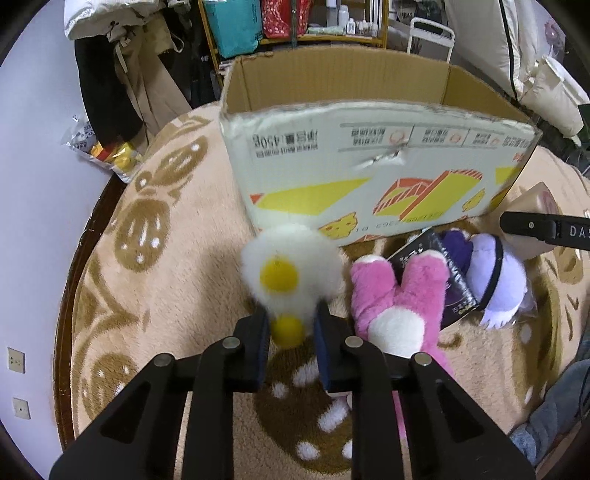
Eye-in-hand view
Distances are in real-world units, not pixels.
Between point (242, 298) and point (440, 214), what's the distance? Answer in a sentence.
Point (242, 298) and point (440, 214) are 0.166 m apart.
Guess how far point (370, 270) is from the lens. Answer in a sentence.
Point (370, 270) has a depth from the camera of 0.128 m.
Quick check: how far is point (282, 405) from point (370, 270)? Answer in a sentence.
As the crow flies, point (282, 405) to point (370, 270) is 0.106 m.
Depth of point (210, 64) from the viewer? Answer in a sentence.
From the look of it, point (210, 64) is 0.686 m from the camera.
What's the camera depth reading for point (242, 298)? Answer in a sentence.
From where the picture was taken, point (242, 298) is about 0.160 m away.
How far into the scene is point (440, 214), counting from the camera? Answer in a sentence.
The camera depth at point (440, 214) is 0.151 m.
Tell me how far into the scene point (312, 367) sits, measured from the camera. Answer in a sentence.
Looking through the camera, point (312, 367) is about 0.134 m away.
